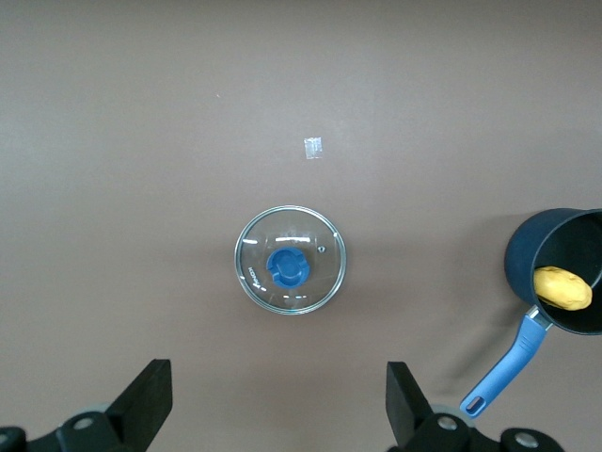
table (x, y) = column 279, row 395
